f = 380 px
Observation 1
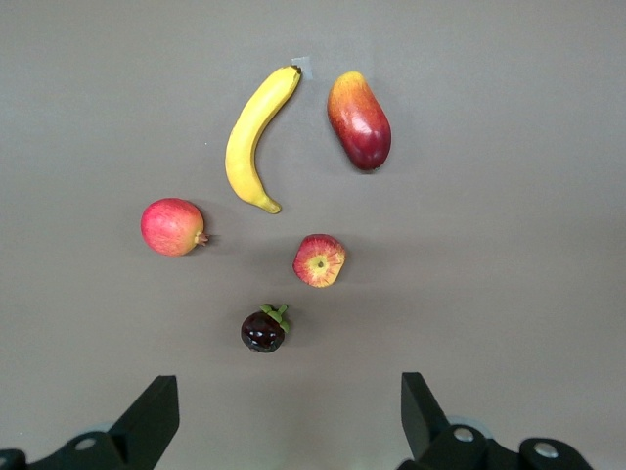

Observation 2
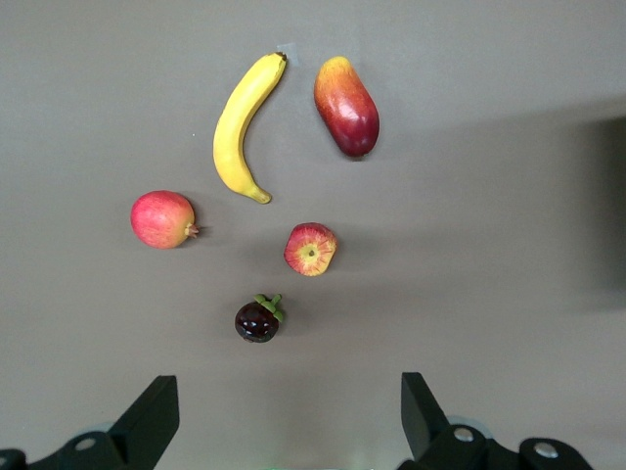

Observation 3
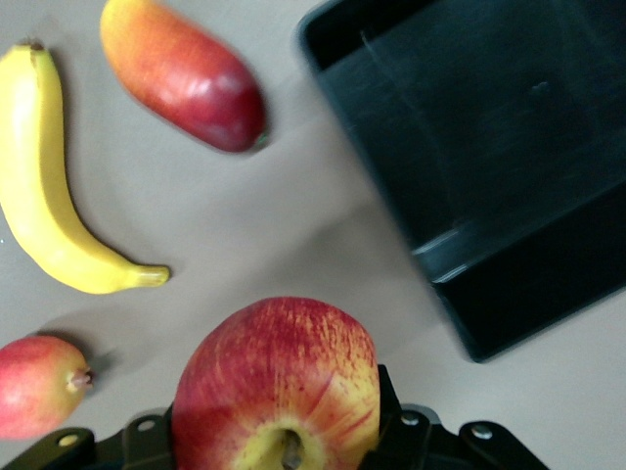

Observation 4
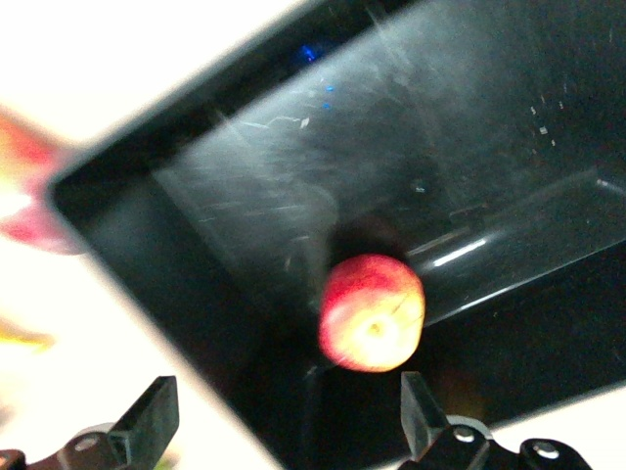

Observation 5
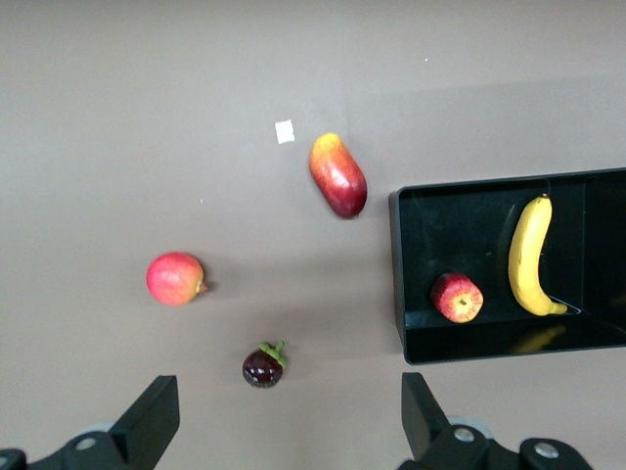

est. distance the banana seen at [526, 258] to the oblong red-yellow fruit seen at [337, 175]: 30.6 centimetres
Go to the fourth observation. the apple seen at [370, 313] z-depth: 23.0 centimetres
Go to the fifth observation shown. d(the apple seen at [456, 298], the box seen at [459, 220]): 12.4 centimetres
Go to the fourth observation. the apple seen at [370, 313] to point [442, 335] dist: 9.3 centimetres
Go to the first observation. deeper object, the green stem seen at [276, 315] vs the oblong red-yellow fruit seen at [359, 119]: the green stem
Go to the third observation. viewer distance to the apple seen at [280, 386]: 10.2 centimetres
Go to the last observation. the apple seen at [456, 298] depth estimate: 53.8 centimetres
